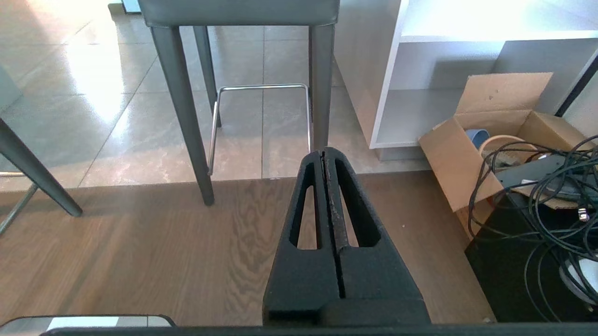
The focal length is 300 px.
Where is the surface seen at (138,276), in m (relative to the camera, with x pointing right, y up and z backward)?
(-0.413, -0.268, -0.758)

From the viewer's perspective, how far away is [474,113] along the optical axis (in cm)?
88.8

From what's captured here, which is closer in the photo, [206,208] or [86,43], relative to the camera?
[206,208]

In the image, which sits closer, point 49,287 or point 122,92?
point 49,287

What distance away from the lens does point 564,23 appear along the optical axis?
0.79m

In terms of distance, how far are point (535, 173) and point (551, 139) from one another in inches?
7.84

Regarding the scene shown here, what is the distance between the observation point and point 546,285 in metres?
0.54

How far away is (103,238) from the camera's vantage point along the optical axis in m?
0.83

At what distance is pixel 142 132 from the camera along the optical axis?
3.842 ft

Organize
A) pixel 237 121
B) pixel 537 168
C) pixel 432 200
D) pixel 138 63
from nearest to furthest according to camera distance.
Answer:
pixel 537 168, pixel 432 200, pixel 237 121, pixel 138 63

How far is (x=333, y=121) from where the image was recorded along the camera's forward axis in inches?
48.67

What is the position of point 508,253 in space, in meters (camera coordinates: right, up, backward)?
(0.446, -0.179, -0.647)

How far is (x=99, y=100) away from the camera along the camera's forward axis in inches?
52.30

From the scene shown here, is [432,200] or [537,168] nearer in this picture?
[537,168]

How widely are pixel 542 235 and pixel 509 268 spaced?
13.9 cm

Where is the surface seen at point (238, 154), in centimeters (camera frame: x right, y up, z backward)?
(-22.8, 5.8, -108.4)

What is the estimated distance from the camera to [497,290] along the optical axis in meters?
0.69

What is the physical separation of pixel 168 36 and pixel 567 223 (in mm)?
837

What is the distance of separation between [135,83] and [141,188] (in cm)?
72.4

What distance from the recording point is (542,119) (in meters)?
0.86

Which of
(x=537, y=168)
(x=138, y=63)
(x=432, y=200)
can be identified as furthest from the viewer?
(x=138, y=63)

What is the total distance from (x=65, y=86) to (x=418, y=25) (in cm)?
155.2

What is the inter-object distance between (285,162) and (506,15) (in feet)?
2.54
